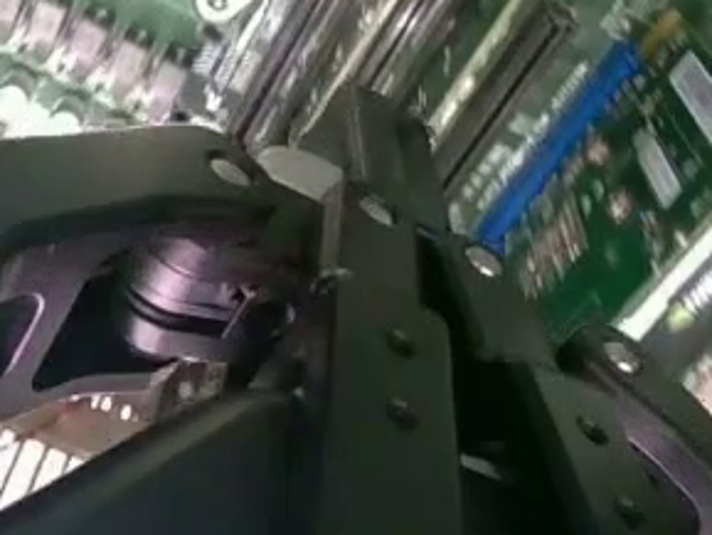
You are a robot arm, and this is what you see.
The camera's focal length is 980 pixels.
[INFO] closest to lens, the point at (624,516) or the point at (235,149): The point at (624,516)
[INFO] the point at (186,449) camera depth: 81 mm
[INFO] the point at (634,385) camera range: 122 mm
[INFO] farther item, the point at (710,491) vs the point at (213,417): The point at (710,491)
[INFO] estimated 3D distance, the point at (213,417) to the point at (624,516): 39 mm
[INFO] the point at (678,119) z-depth: 189 mm
